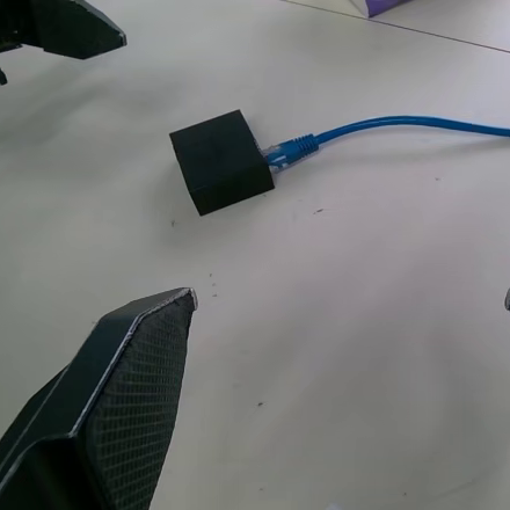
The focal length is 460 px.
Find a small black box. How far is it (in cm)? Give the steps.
Pixel: (221, 161)
Edges: (183, 176), (258, 148)
Size in the image = √((258 − 183)² + (176 − 148)²) = 80 px
Real size ≈ 4.2 cm
Depth = focal length × real size / size in the image = 460 × 4.2 / 80 = 24.1 cm
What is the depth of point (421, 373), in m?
0.162
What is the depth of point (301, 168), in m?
0.245
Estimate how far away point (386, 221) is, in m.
0.214
